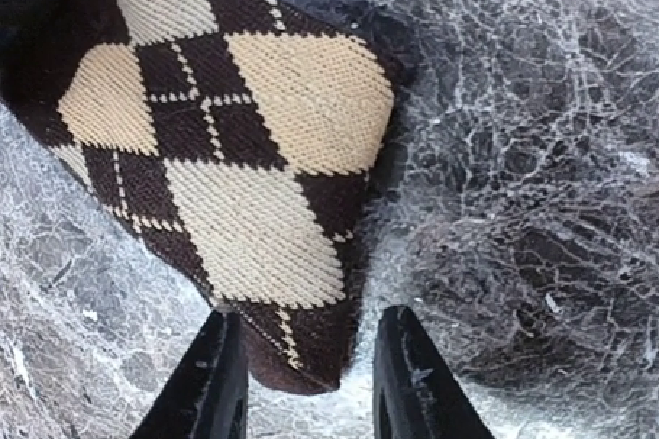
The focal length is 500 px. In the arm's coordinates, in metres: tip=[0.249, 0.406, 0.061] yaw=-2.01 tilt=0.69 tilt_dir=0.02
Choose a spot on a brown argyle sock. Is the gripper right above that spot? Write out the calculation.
Brown argyle sock: at (220, 118)
Where the gripper would land: (378, 273)
Offset right in the picture ≈ -0.035 m
Offset up in the picture ≈ 0.040 m
Picture right, in the arm's axes = (cos(yaw), sin(yaw)) = (cos(-2.01), sin(-2.01)) = (-0.425, -0.905)
Picture up, in the arm's axes = (-sin(yaw), cos(yaw)) = (0.905, -0.425)
Move = offset right × picture right + offset up × picture up = -0.035 × (-0.425, -0.905) + 0.040 × (0.905, -0.425) = (0.051, 0.015) m
New position = tip + move = (0.249, 0.406) + (0.051, 0.015) = (0.300, 0.421) m
Distance to move = √(0.051² + 0.015²) = 0.053 m
Lined up (within 0.02 m)? 0.053 ≥ 0.02, so no
